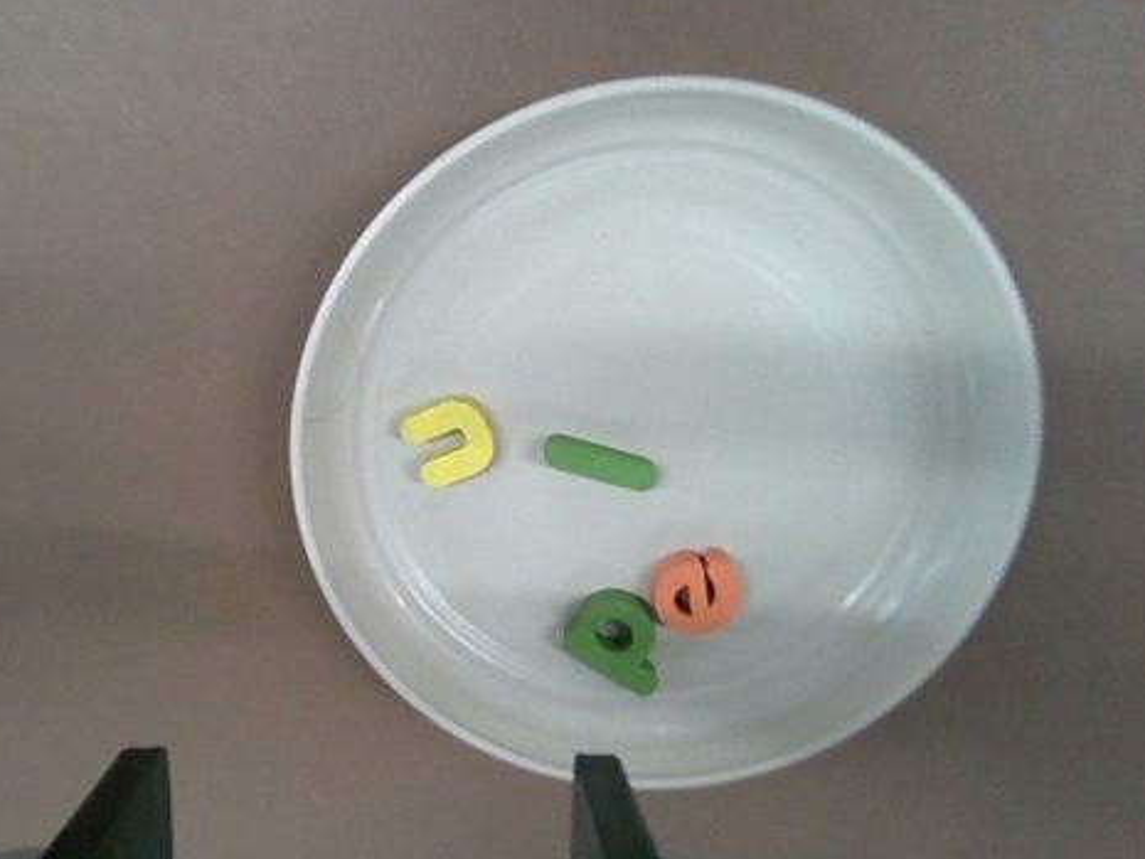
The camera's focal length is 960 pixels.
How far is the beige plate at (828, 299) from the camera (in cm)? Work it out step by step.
Physical size ≈ 19.7 cm
Edge pixels: (297, 387), (1037, 476)
Size in pixels = √((1037 - 297)² + (476 - 387)²) = 745 px
Depth = focal length · physical size / size in pixels = 960 · 19.7 / 745 = 25.4 cm
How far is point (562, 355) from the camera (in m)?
0.270
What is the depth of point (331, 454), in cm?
26.8
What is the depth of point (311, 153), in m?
0.266
